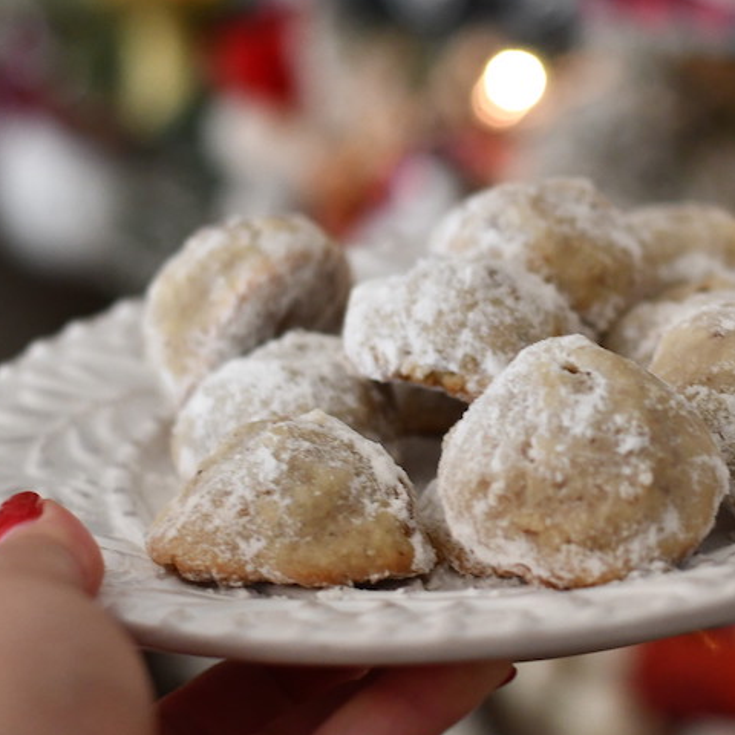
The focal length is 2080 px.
greater camera distance (the point at (210, 258), the point at (585, 620))	the point at (210, 258)
spatial distance the snowball cookie near (578, 469) to the point at (585, 620)	1.7 inches
straight-line distance the point at (535, 469) to the point at (210, 258)	4.3 inches
viewer distance to the snowball cookie near (578, 469)	14.1 inches
range to the point at (535, 469)	14.2 inches
the point at (69, 446) camera depth	16.3 inches
